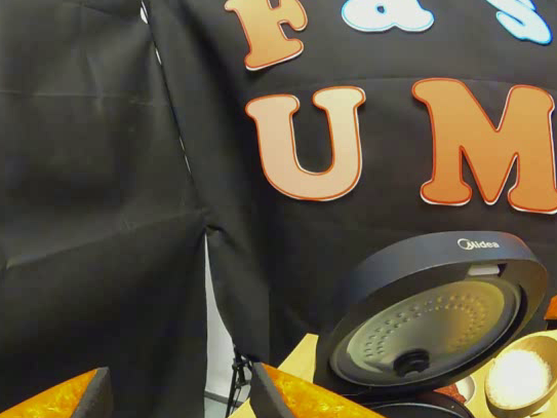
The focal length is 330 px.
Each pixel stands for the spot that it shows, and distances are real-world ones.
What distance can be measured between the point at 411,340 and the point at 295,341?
0.826 meters

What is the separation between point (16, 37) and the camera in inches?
18.46

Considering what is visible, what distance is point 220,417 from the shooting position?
1.313 metres

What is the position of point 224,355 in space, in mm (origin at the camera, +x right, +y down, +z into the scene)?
(-193, 692, 1233)

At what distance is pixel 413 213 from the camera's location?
716 millimetres

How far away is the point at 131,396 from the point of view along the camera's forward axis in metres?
0.818

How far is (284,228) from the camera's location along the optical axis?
932 millimetres

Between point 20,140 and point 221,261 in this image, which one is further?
point 221,261

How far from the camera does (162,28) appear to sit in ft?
3.137

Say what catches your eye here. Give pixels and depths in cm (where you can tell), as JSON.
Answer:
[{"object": "open rice cooker", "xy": [433, 312], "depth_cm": 27.2}, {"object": "wooden spoon", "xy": [523, 376]}]

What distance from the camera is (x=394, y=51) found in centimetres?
67.9

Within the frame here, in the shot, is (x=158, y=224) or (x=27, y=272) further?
(x=158, y=224)

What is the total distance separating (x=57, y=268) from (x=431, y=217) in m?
0.810

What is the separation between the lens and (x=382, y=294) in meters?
0.231

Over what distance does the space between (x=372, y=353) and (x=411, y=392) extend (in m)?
0.126

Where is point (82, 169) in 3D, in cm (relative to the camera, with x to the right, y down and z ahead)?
(-42.7, -10.8, 63.1)

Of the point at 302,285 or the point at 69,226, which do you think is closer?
the point at 69,226

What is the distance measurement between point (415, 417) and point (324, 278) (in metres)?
0.575
